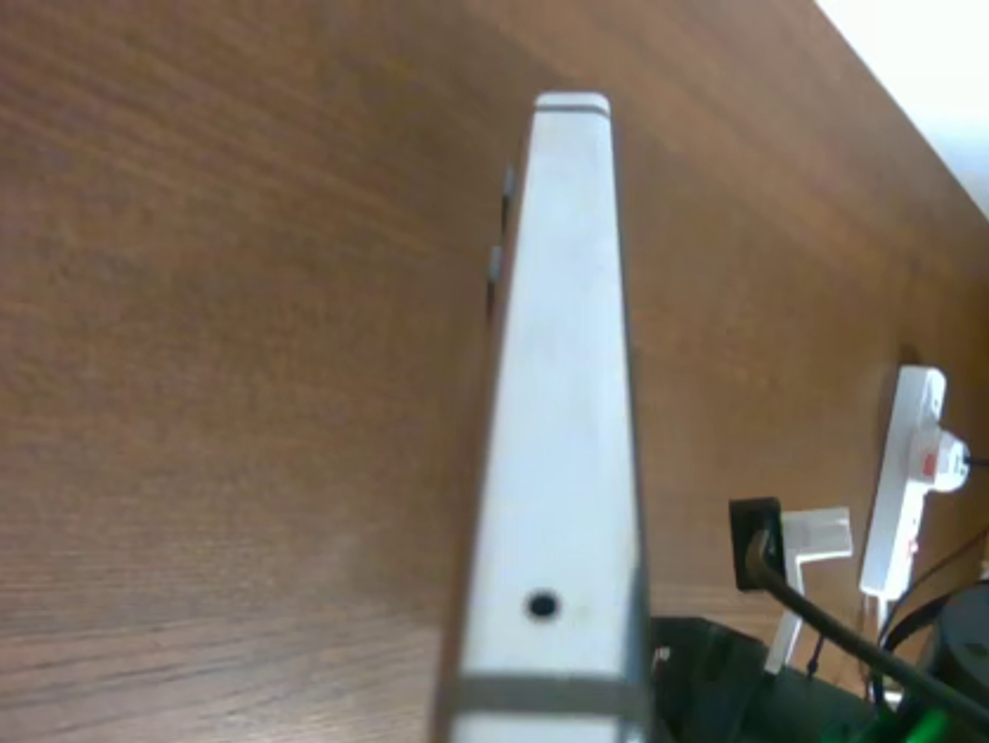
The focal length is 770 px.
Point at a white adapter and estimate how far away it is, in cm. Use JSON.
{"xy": [923, 464], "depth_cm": 64.5}
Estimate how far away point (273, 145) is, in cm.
25.4
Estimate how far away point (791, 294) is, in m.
0.521
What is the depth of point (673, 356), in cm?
43.2
